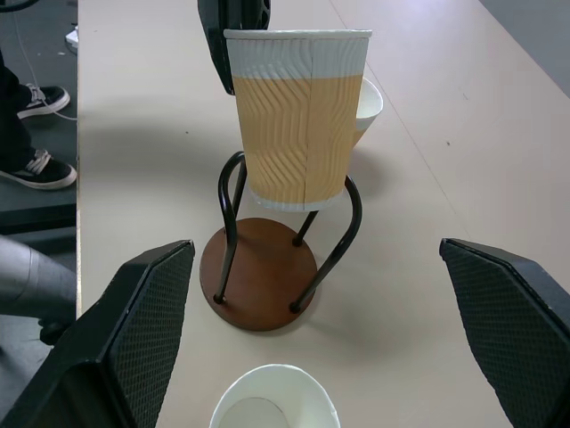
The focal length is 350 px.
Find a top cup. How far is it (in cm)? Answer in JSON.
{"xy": [297, 79], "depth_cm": 15.6}
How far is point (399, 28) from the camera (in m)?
0.619
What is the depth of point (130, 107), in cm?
38.7
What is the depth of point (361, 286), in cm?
33.3
